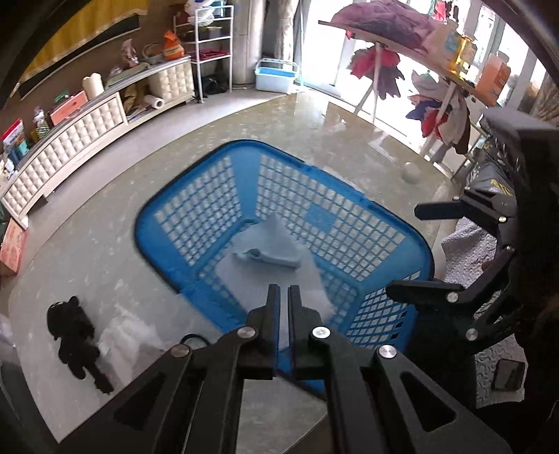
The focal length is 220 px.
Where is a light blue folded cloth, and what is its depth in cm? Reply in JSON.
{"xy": [269, 244], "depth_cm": 24.2}
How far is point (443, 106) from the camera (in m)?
0.511
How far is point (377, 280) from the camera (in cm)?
25.2
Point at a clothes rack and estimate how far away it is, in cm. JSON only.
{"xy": [437, 105], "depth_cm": 54.6}
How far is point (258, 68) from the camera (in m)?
1.428
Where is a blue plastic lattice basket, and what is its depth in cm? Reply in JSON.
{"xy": [367, 241], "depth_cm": 23.1}
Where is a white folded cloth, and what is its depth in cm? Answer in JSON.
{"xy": [245, 279], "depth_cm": 22.7}
